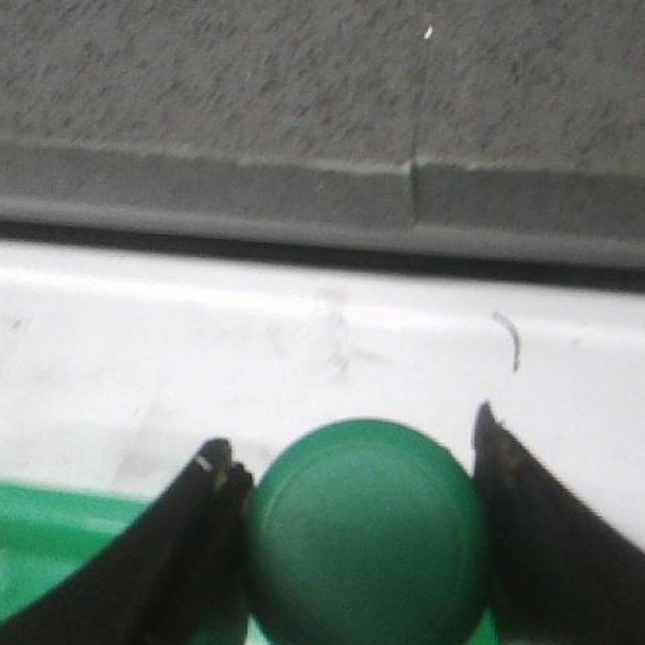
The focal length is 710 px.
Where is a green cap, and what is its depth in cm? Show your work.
Position in the image: (368, 548)
Endpoints: (248, 538), (485, 538)
Apparent size = 485 - 248 = 237 px
True size ~ 2.7 cm
Depth = focal length * true size / apparent size = 710 * 2.7 / 237 = 8.1 cm
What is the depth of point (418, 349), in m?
0.299
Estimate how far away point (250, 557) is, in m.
0.081
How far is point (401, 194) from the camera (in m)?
0.241
